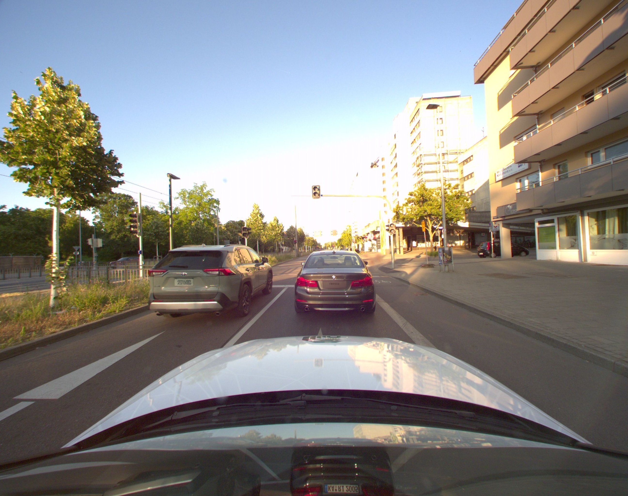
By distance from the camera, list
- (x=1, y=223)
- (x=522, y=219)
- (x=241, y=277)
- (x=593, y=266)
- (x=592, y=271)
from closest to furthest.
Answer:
(x=241, y=277)
(x=592, y=271)
(x=593, y=266)
(x=522, y=219)
(x=1, y=223)

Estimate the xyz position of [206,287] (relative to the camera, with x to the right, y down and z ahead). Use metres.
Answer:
(-2.17, 0.79, 4.57)

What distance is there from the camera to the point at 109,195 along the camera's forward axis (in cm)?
742

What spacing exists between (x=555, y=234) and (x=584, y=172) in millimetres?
3498

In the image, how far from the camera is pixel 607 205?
10.8 metres

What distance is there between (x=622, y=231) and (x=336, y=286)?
14.8m

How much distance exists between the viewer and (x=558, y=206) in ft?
42.4

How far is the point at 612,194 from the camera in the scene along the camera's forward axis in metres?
10.1

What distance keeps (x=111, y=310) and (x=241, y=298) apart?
11.0 ft

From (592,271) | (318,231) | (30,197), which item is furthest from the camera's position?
(318,231)

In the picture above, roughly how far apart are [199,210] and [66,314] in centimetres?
6796

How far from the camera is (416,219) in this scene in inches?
1420

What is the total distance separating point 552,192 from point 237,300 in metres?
15.2

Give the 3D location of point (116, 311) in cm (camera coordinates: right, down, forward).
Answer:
(-483, 152, 562)

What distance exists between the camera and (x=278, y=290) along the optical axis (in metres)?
8.67

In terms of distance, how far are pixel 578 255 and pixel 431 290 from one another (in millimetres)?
10867

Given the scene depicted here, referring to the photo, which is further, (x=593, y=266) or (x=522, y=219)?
(x=522, y=219)

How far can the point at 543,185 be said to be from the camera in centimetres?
1204

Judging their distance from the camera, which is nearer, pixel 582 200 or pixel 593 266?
pixel 593 266

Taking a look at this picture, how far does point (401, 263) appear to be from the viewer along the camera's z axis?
19729mm

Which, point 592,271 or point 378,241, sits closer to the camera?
point 592,271

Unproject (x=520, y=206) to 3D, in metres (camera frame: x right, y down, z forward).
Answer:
(11.64, -2.27, 13.57)

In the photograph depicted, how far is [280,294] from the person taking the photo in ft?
25.5
